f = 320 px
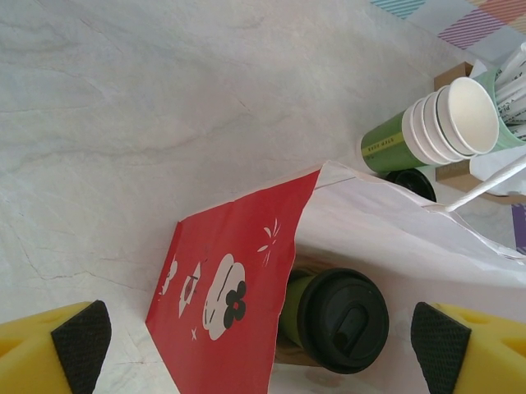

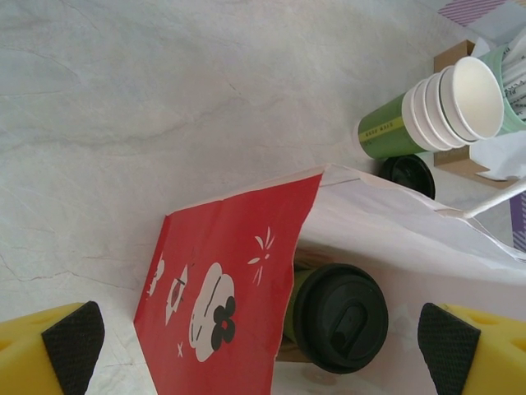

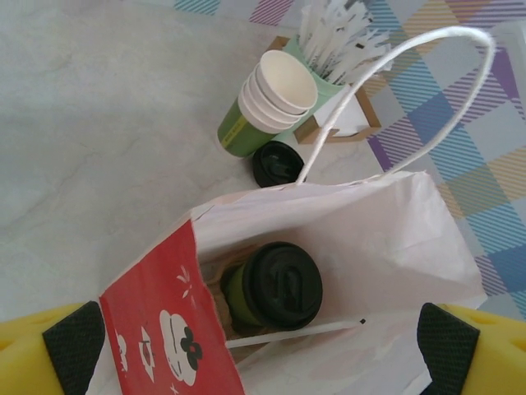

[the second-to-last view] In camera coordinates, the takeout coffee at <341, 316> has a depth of 258 mm.
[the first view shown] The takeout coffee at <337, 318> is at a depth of 268 mm.
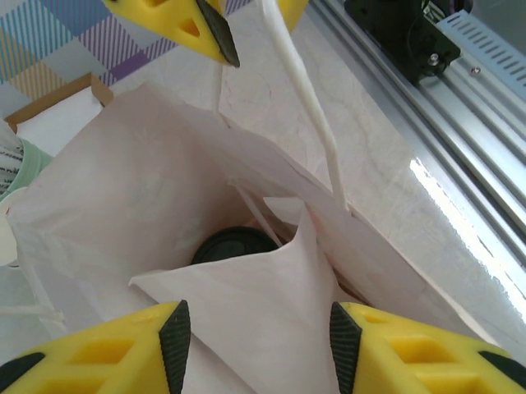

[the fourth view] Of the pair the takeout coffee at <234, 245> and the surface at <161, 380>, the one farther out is the takeout coffee at <234, 245>.
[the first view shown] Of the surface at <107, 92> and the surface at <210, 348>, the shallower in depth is the surface at <210, 348>.
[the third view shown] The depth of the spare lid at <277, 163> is 528 mm.
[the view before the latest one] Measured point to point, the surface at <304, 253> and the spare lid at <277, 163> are 231 mm apart.
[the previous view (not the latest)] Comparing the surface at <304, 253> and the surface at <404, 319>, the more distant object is the surface at <304, 253>.
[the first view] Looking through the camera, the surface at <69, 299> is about 293 mm away.
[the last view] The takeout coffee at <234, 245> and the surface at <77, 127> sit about 445 mm from each other.
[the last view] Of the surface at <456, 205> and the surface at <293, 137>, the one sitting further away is the surface at <293, 137>.
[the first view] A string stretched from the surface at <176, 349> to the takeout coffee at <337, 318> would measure 137 mm.
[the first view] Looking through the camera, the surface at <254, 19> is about 439 mm away.
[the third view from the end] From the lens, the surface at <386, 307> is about 273 mm away.
